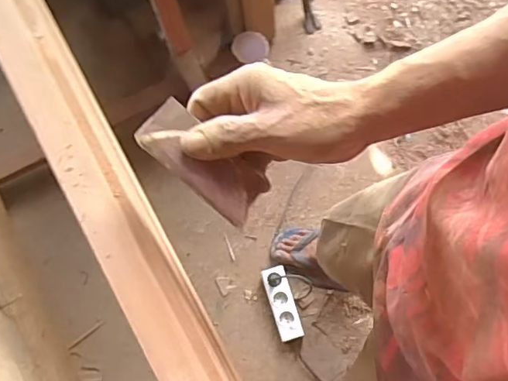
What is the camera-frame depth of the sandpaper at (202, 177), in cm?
36.8
